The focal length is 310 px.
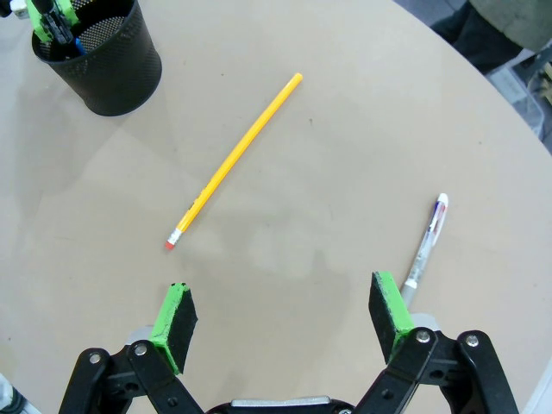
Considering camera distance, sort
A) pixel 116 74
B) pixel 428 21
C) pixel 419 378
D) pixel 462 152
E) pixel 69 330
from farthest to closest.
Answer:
pixel 428 21, pixel 462 152, pixel 69 330, pixel 116 74, pixel 419 378

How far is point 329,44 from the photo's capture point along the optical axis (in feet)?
0.890

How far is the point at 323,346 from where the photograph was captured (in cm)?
24.6

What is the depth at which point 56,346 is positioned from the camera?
0.695 ft

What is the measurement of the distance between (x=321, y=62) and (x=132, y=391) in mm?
287

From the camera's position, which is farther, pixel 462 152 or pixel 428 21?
pixel 428 21

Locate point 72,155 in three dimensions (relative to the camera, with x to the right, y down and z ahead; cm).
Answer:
(-17.8, -5.1, 22.9)

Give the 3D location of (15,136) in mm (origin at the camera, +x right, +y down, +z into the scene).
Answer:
(-254, -76, 220)

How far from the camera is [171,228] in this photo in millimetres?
237

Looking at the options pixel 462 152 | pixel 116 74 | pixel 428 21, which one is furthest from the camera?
pixel 428 21

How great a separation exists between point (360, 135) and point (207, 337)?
0.215 meters

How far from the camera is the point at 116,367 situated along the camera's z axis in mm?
84

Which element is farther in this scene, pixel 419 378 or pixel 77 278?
pixel 77 278

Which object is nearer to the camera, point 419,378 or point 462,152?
point 419,378

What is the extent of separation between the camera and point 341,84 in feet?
0.881

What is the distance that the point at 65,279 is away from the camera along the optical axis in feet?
0.720

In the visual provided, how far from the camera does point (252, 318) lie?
0.240 metres

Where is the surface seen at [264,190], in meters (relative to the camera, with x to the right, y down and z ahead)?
(-0.010, -0.020, 0.250)

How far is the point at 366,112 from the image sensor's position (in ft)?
0.885

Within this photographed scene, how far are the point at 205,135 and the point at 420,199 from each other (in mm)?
199

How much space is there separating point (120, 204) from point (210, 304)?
109 millimetres

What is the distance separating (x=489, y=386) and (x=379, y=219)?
0.207 metres

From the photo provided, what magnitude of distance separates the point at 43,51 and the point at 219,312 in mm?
239
